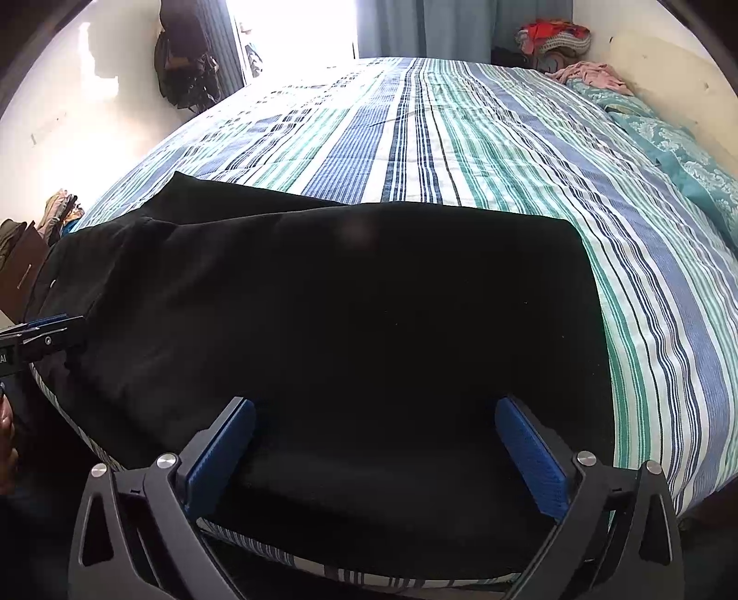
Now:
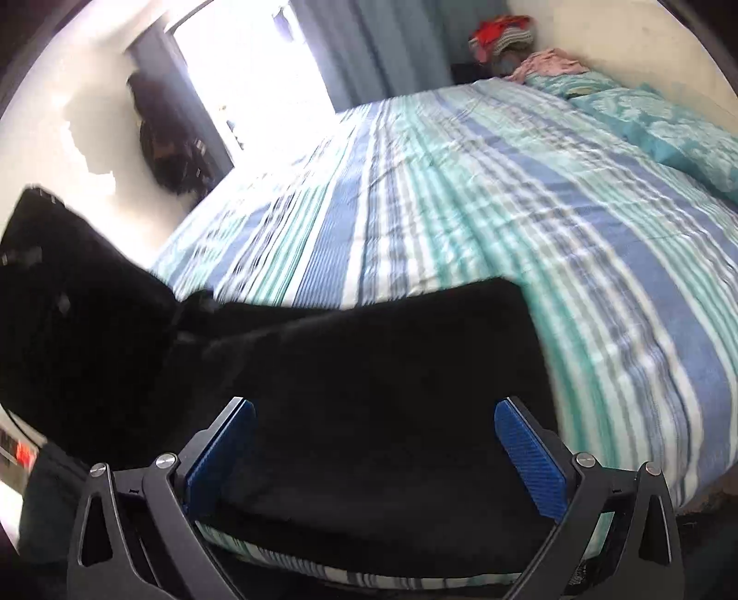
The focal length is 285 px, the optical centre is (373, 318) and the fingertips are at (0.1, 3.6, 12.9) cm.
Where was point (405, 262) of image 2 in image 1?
[438, 188]
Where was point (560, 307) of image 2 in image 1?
[603, 279]
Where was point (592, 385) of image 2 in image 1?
[634, 366]
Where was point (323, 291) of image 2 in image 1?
[336, 195]
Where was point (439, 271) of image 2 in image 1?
[478, 206]
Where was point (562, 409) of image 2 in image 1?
[612, 380]
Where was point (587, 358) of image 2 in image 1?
[628, 338]
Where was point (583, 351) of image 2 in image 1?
[624, 329]
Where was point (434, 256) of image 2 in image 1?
[471, 191]
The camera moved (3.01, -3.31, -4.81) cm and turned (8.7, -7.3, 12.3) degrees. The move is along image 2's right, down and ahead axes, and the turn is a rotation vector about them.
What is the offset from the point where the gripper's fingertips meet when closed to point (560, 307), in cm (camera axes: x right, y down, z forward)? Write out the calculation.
In image 1: (603, 279)
Lens distortion: too large to triangulate
Depth by eye ≈ 18.2 cm
Right of the camera ≈ 14.1 cm
Down from the camera ≈ -0.8 cm
Offset = (right, down, depth) - fingertips = (14.1, -0.8, 18.2) - (0.1, 3.6, 12.9) = (14.0, -4.4, 5.3) cm
Between the fingers? no
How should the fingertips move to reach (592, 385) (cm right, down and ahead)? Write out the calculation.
In image 1: (634, 366)
Lens distortion: too large to triangulate
Depth by eye ≈ 13.6 cm
Right of the camera ≈ 13.8 cm
Down from the camera ≈ 4.2 cm
Offset = (right, down, depth) - fingertips = (13.8, 4.2, 13.6) - (0.1, 3.6, 12.9) = (13.7, 0.6, 0.7) cm
Between the fingers? no
